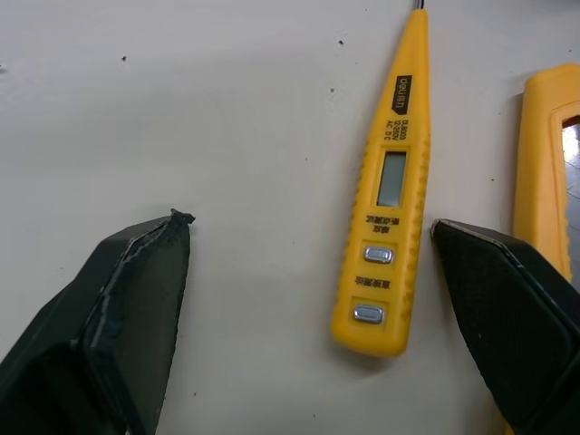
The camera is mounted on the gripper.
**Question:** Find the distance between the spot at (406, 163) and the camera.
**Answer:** 91 mm

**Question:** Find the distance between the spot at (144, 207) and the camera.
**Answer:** 104 mm

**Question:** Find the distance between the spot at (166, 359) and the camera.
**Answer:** 79 mm

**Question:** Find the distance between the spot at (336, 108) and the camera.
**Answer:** 110 mm

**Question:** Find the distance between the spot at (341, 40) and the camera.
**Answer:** 117 mm

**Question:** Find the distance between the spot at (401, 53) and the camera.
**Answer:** 105 mm

